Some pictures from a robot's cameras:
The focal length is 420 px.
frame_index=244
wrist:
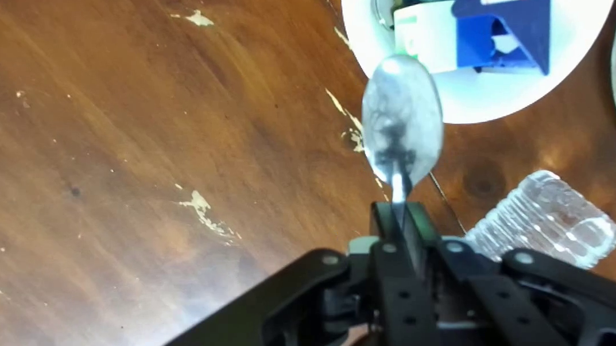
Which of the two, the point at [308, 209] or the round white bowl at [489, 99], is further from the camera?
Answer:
The point at [308, 209].
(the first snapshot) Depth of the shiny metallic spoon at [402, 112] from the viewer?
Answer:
0.152 meters.
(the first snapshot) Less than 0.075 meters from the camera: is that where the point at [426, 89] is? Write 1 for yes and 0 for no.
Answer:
0
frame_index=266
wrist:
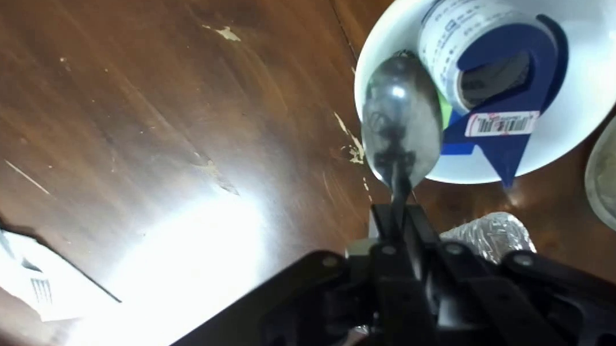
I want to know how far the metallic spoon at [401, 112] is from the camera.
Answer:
0.156 meters.
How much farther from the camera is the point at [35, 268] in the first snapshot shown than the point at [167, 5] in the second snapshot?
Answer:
0.064 meters.
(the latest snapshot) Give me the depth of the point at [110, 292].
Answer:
0.541 meters.
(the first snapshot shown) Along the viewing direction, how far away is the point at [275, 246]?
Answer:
0.315 meters.
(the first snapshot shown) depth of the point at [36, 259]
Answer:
0.325 meters.
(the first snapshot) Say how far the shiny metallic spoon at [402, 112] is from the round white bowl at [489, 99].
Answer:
0.118 meters.
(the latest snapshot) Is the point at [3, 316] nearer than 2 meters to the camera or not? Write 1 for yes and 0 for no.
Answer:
1
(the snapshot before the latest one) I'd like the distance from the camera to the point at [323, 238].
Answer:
0.311 meters.
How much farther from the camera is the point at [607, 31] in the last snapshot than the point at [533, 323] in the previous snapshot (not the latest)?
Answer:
0.119 meters.
